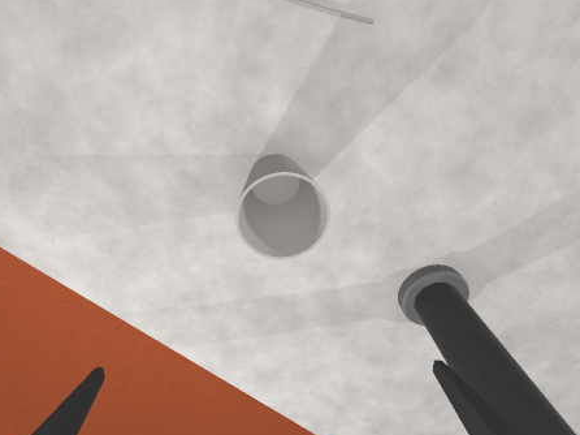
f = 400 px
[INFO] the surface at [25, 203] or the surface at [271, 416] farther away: The surface at [271, 416]
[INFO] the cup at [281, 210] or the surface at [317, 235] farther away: The cup at [281, 210]
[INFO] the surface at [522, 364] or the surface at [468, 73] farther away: The surface at [522, 364]
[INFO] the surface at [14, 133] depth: 417 mm
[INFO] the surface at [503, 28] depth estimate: 432 mm
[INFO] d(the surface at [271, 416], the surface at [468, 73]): 1878 mm
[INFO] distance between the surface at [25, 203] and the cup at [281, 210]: 304 mm
